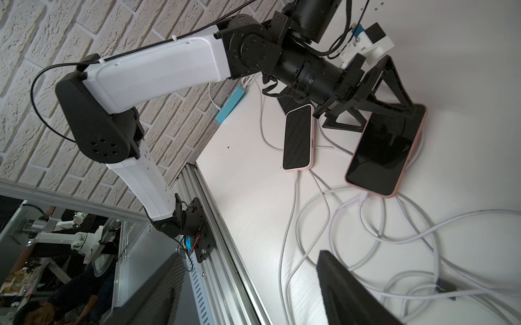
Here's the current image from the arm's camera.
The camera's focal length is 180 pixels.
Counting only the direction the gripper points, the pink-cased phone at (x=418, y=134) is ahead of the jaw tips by 211 mm.
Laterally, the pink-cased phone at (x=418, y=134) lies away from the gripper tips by 258 mm to the right.
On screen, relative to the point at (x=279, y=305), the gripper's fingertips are higher.
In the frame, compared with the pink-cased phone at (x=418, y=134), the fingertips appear lower.
